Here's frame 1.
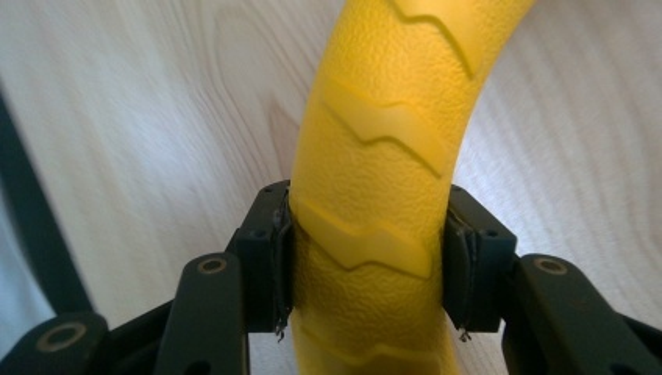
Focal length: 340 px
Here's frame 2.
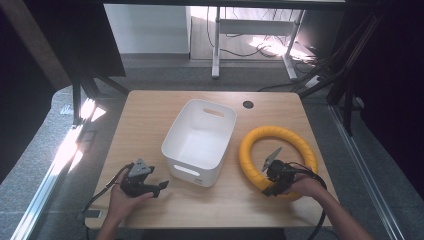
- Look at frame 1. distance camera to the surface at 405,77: 6.0 centimeters
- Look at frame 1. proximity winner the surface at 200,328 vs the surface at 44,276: the surface at 200,328
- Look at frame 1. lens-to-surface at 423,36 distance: 5.9 centimeters
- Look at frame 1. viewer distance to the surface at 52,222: 14.1 centimeters
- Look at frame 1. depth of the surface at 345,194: 6.5 centimeters
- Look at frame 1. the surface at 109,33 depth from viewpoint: 13.6 centimeters
